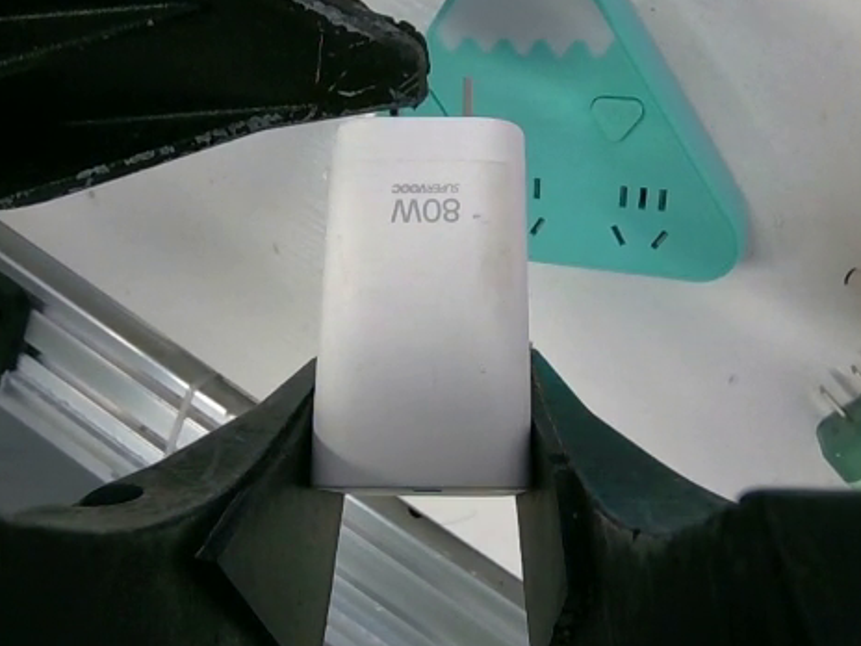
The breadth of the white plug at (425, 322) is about 0.030 m.
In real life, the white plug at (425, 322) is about 0.056 m long.
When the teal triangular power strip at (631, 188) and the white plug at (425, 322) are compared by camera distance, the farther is the teal triangular power strip.
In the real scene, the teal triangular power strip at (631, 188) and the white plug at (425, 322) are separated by 0.154 m, point to point.
